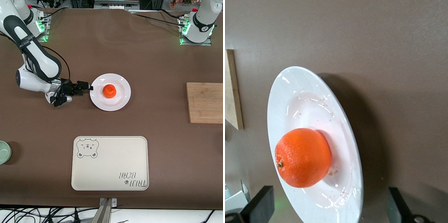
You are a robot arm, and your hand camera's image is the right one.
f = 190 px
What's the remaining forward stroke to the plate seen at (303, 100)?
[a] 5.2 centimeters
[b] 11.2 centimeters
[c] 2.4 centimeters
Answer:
[b]
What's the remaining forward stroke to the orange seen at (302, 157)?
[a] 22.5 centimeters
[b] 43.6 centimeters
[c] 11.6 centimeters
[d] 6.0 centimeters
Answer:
[d]
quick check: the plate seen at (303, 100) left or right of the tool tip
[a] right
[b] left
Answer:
[b]
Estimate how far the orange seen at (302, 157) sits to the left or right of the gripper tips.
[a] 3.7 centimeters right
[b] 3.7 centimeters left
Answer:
[b]
